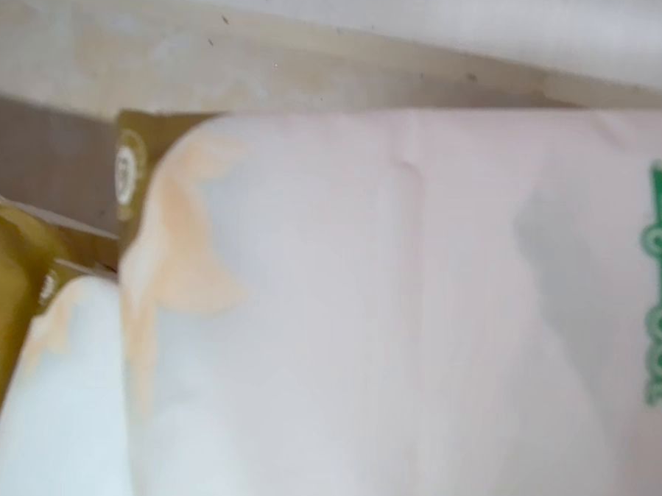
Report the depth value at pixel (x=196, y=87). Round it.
Pixel (x=196, y=87) is at a depth of 0.25 meters.

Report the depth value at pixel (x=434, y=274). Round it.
Pixel (x=434, y=274) is at a depth of 0.06 meters.

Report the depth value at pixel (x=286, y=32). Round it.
Pixel (x=286, y=32) is at a depth of 0.17 meters.

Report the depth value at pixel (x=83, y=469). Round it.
Pixel (x=83, y=469) is at a depth of 0.16 meters.

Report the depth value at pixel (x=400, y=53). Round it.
Pixel (x=400, y=53) is at a depth of 0.16 meters.

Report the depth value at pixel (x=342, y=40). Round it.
Pixel (x=342, y=40) is at a depth of 0.17 meters.

